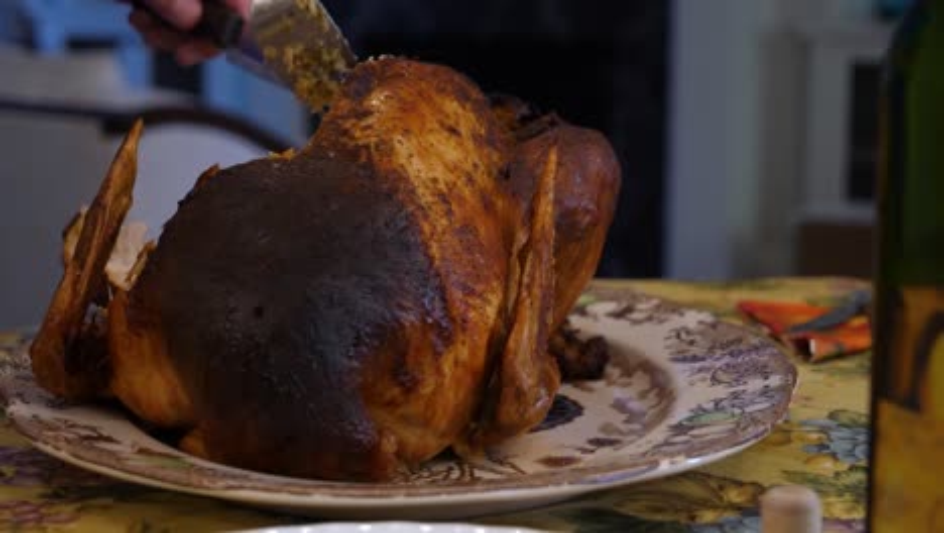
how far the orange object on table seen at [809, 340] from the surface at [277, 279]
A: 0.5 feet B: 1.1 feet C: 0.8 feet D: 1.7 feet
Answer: D
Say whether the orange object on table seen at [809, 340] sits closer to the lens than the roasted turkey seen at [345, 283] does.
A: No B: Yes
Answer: A
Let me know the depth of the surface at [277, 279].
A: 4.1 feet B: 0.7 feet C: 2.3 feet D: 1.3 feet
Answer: A
